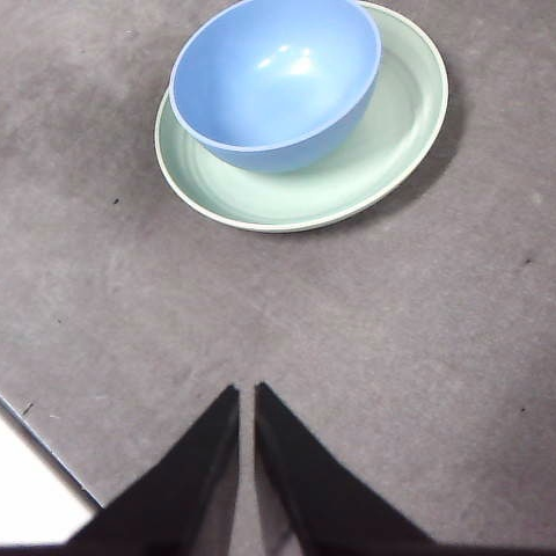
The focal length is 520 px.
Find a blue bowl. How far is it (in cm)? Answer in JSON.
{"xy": [272, 81], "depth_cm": 39.0}
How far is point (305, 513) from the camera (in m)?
0.072
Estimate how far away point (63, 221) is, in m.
0.400
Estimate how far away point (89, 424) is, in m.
0.323
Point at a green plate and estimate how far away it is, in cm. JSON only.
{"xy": [393, 138], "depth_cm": 34.8}
